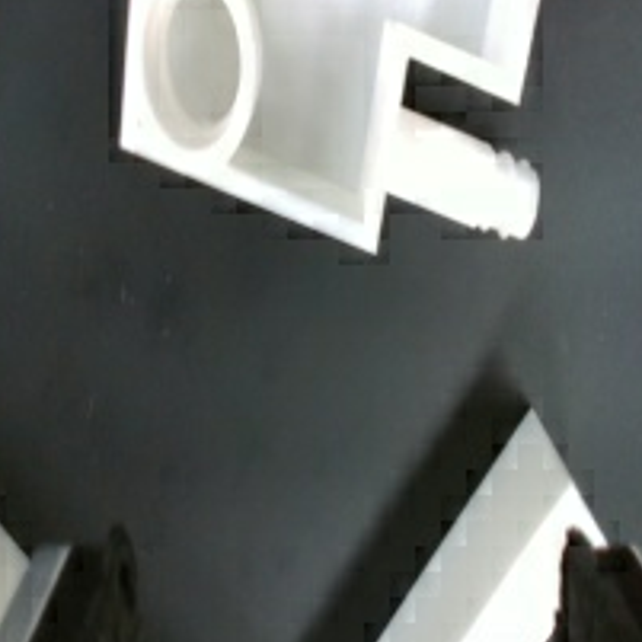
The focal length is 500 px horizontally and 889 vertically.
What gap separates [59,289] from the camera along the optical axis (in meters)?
0.169

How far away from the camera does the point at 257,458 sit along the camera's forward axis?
0.599 feet

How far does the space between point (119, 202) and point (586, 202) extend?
15.4 cm

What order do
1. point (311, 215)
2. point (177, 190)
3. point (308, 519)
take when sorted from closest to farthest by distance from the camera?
point (311, 215), point (177, 190), point (308, 519)

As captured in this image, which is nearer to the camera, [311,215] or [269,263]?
[311,215]

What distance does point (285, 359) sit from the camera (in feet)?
0.577

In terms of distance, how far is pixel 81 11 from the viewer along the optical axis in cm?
15.3

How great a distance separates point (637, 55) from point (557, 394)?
0.221ft

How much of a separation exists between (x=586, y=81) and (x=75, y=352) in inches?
6.94

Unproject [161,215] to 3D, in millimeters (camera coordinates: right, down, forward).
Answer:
(-53, -20, 166)

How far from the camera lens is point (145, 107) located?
0.127 m

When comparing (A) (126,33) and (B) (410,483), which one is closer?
(A) (126,33)

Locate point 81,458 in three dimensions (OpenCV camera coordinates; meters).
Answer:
(-0.085, 0.028, 0.181)

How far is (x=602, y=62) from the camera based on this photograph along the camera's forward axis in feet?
0.527

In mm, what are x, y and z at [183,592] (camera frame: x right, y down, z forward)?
(-52, 58, 192)

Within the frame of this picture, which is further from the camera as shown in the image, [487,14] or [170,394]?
[170,394]

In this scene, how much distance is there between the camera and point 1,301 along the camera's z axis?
0.557 ft

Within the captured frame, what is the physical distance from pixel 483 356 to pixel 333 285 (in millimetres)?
55

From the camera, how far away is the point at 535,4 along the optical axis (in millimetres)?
127

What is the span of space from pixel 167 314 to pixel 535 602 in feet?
0.431

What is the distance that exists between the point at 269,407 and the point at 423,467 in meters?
0.057

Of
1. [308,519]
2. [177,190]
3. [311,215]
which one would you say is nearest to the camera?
[311,215]

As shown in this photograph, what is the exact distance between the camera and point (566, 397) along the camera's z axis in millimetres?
181
